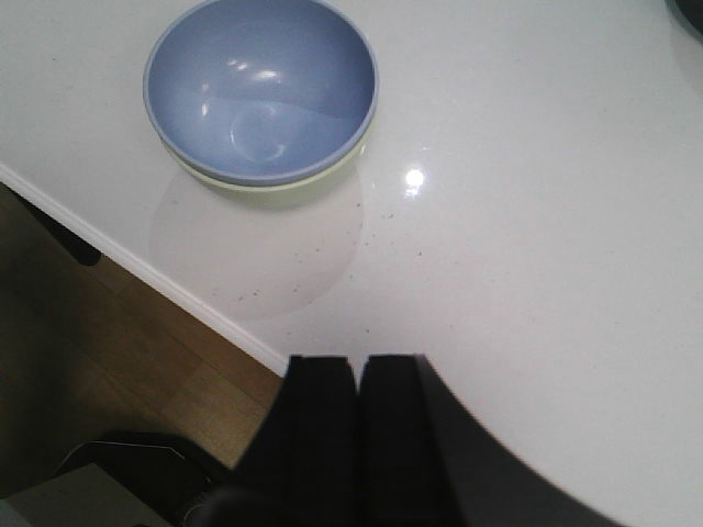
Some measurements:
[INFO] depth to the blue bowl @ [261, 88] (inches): 15
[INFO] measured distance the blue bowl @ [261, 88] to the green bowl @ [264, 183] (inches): 4
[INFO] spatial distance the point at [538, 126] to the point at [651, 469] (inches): 9
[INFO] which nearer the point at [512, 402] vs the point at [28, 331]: point at [512, 402]
